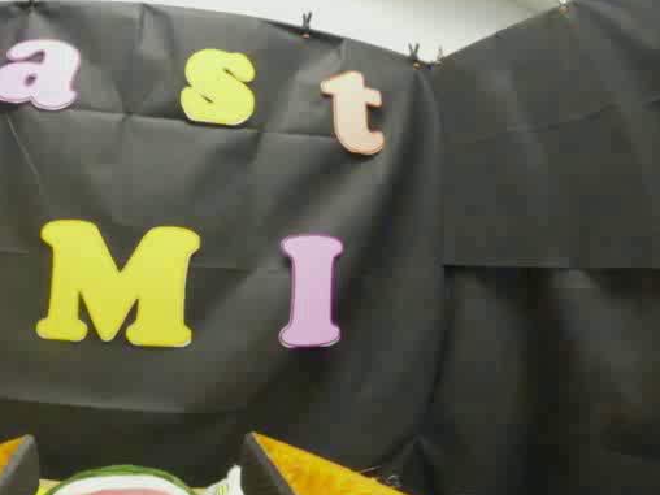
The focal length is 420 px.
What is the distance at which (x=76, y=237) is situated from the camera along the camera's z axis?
0.754m

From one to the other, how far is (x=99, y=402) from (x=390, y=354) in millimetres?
736

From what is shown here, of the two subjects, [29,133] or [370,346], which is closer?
[29,133]

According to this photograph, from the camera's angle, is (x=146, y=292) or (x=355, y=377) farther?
(x=355, y=377)

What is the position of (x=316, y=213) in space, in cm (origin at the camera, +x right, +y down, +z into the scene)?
(-3.1, -9.3, 102.3)

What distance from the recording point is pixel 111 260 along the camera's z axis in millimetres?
787

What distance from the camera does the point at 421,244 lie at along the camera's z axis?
3.769 ft

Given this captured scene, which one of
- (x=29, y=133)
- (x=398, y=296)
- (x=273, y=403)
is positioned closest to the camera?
(x=29, y=133)

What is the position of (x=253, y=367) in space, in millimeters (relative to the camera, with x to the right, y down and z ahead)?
(-160, 311, 911)

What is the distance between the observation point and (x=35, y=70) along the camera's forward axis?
73.1 cm

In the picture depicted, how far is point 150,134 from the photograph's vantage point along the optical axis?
85.0 cm

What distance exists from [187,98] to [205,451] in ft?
3.177

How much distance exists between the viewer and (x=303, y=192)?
101.1 centimetres

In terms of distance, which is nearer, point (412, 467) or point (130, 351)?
point (130, 351)

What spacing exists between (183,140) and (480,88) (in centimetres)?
85.2

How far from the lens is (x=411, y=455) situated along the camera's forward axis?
111.4 cm

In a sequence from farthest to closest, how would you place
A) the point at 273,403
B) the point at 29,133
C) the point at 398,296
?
the point at 398,296 > the point at 273,403 > the point at 29,133

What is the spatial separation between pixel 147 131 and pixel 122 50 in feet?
0.912

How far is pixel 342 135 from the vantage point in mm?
1076

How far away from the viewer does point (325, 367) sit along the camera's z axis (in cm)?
100.7

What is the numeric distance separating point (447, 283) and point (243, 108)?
2.542 ft

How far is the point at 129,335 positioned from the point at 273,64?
0.868m

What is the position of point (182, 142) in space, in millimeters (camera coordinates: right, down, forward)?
(-320, -278, 883)
